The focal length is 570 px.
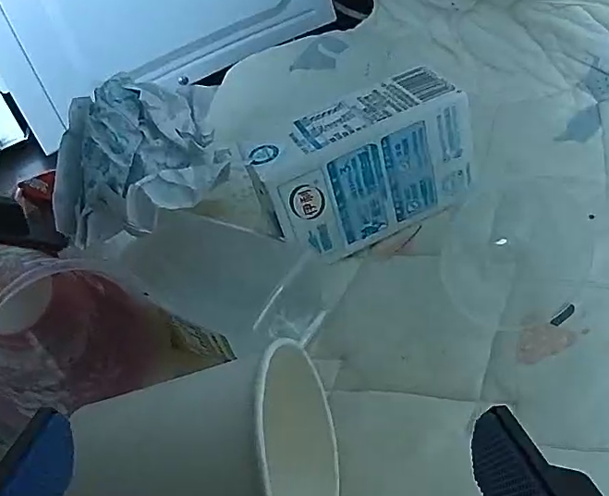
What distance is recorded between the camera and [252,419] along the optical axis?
0.15 metres

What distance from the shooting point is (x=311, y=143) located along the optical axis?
0.843 ft

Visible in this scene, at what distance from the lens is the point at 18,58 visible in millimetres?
402

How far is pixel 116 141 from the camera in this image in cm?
22.8

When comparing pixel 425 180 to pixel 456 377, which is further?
pixel 425 180

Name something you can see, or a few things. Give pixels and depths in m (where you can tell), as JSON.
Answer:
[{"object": "white paper cup", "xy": [214, 465], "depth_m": 0.152}, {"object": "blue-and-white milk carton", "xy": [362, 179], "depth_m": 0.265}, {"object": "clear plastic cup", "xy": [509, 262]}]

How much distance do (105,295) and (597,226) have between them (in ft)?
0.78

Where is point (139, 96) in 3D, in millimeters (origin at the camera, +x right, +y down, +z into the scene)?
(-73, -68, 239)

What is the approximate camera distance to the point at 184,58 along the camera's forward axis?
1.527ft

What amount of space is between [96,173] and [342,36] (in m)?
0.28

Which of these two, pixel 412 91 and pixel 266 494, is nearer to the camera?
pixel 266 494

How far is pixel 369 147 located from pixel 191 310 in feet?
0.35

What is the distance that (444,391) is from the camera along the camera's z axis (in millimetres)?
219

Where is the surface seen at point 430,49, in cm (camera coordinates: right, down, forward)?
(9.7, -15.1, 40.8)

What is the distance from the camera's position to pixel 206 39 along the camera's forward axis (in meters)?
0.46

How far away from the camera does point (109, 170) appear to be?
0.746 feet

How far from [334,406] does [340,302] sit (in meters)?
0.06

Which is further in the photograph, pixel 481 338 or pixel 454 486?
pixel 481 338
